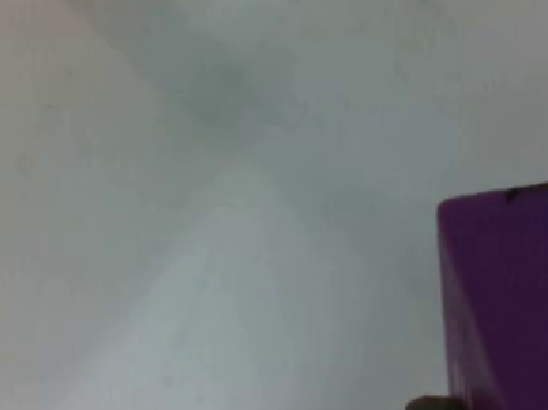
> What's the spatial distance between the surface at column 6, row 132 and the surface at column 329, row 303 in cm? A rough figure will do. Spell it out.
fifteen centimetres
> Estimate the real-world distance between the surface at column 86, row 196 and the surface at column 393, row 192. Measure in cm. A rough figure will do. Spell it out.
twelve centimetres
> Give me the range from the camera to the surface at column 135, row 60. Measure in cm. A rough figure will do. Spell it out.
thirty-three centimetres
> Camera-to-surface at column 86, row 196 range in cm? A rough figure will do. Spell it out.
thirty-three centimetres
> Roughly how far is the surface at column 70, row 405 from the surface at column 468, row 399 in the actual scene in cm? A rough figure will do. Spell it out.
twenty-five centimetres
> Assess if the surface at column 393, row 192 is at a larger distance from the camera than the surface at column 468, row 399.
yes
> What distance is the surface at column 6, row 132 from the camera at in cm? A rough figure will do. Spell it out.
thirty-three centimetres
> Estimate depth: the surface at column 329, row 303. Measure in cm. A rough figure will do. Spell it out.
thirty-four centimetres
